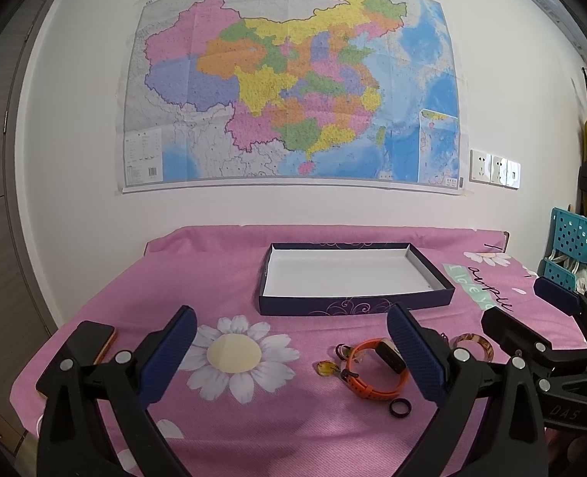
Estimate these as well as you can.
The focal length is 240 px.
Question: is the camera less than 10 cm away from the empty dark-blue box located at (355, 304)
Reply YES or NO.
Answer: NO

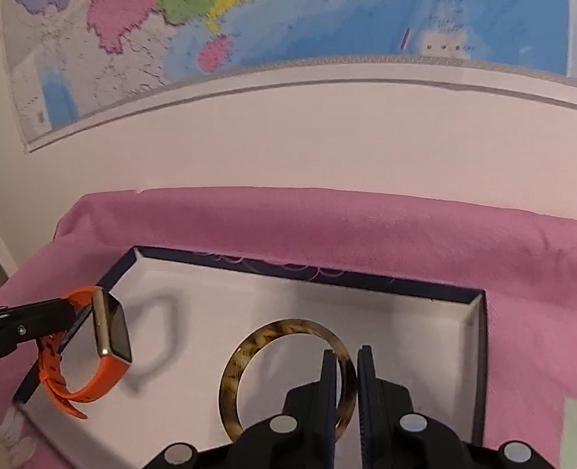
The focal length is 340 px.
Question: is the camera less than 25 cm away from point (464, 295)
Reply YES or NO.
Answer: YES

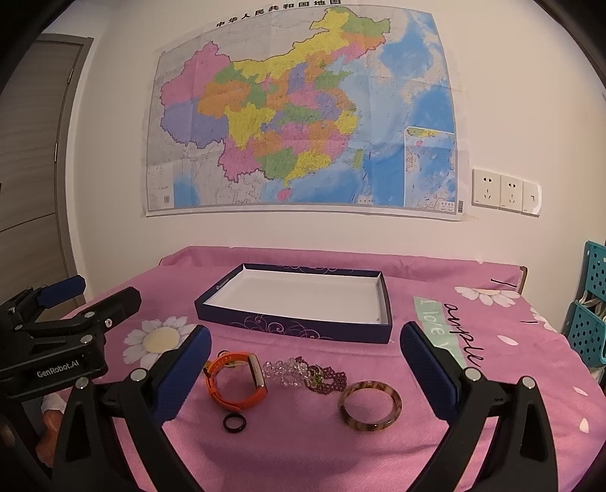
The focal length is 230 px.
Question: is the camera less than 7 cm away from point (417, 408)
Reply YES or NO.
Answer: NO

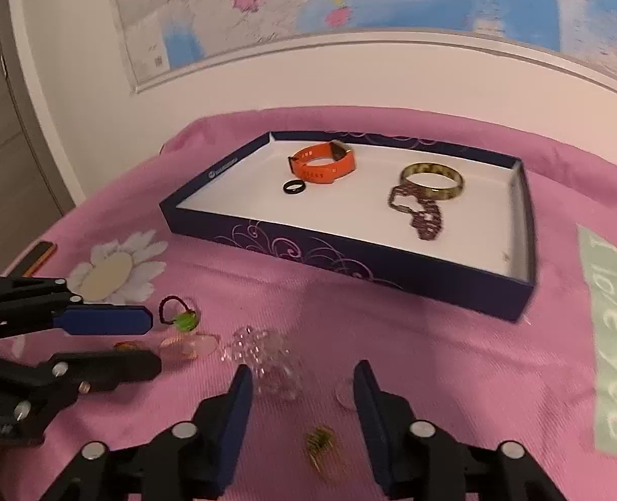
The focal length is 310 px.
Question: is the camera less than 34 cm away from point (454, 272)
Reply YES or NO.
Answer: YES

